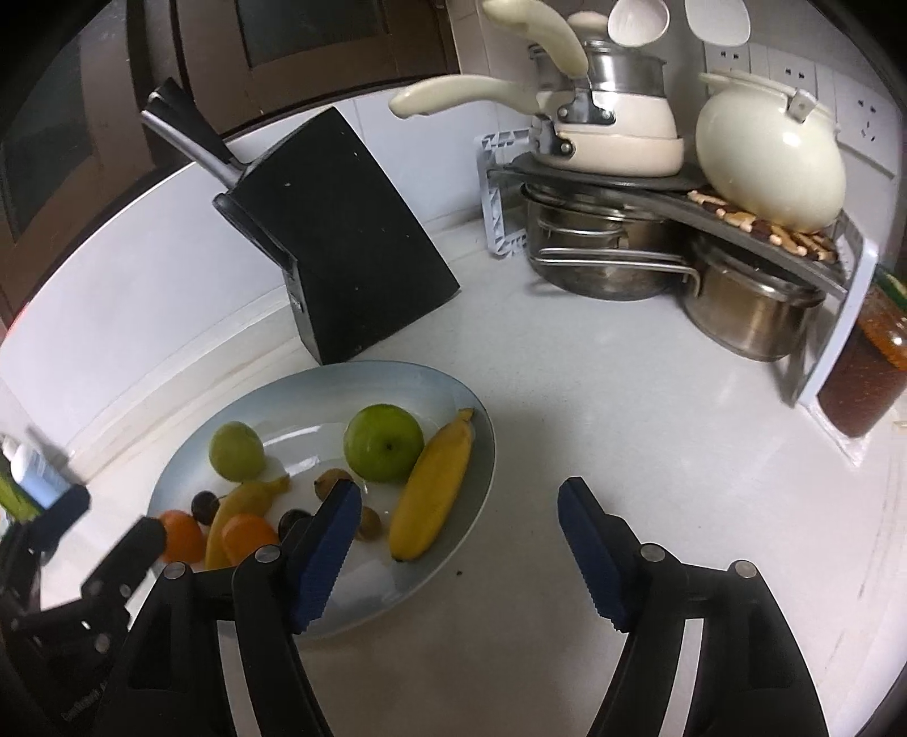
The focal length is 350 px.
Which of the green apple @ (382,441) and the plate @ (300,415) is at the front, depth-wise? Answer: green apple
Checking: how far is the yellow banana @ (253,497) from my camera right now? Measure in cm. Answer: 20.9
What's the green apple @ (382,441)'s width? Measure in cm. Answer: 4.7
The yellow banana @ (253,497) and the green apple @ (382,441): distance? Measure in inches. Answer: 4.4
